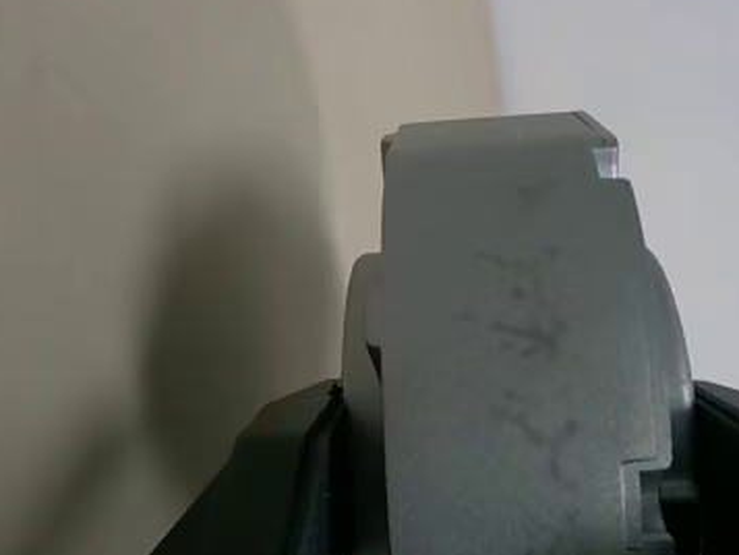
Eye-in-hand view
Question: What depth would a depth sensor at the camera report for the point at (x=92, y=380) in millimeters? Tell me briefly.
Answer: 103 mm or so.

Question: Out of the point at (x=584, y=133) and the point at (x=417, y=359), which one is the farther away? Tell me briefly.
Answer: The point at (x=584, y=133) is farther.

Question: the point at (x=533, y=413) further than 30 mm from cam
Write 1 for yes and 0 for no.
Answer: 1

